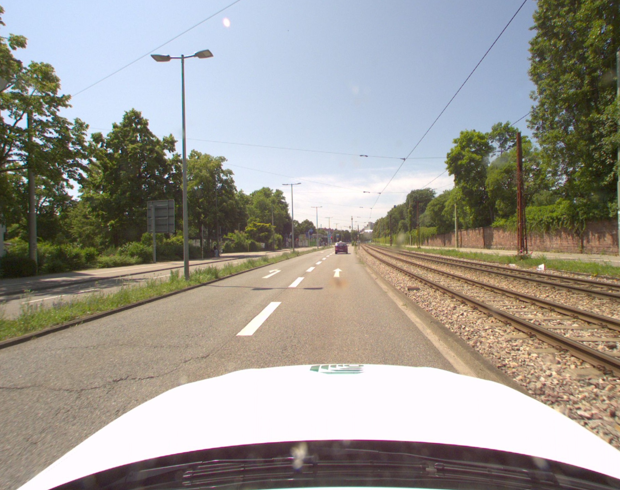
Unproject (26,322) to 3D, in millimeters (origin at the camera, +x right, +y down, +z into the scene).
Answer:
(-4825, 1313, 6042)

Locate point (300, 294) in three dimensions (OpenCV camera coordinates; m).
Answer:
(-0.23, 1.38, 9.45)

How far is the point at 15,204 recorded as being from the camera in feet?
67.8

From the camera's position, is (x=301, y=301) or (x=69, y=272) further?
(x=69, y=272)

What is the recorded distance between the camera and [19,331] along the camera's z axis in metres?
5.64

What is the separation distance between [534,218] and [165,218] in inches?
1221

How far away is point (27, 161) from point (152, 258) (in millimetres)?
16268

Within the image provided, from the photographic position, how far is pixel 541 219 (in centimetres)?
2289

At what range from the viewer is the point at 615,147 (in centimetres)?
1525

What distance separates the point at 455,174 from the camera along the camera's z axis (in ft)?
115

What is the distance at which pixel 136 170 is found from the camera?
39040mm

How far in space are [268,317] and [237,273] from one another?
10260 mm

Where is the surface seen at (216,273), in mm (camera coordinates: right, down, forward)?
(-3903, 1173, 14286)

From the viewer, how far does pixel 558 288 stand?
26.9ft

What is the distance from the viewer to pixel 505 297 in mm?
7885

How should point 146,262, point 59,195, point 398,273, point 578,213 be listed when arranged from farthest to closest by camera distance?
point 59,195 → point 146,262 → point 578,213 → point 398,273

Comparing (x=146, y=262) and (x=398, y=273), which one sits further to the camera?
(x=146, y=262)

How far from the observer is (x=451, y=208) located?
4350 cm

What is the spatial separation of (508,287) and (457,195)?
28.3m

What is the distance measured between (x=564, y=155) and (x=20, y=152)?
97.0 feet

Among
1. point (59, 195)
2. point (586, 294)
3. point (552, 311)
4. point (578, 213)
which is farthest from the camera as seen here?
point (59, 195)

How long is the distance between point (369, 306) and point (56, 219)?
200 feet

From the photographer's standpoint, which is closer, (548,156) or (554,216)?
(548,156)
